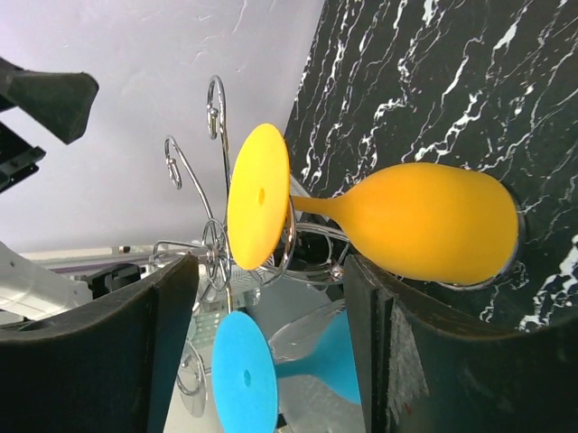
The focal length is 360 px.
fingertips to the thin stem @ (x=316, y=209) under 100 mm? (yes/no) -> Yes
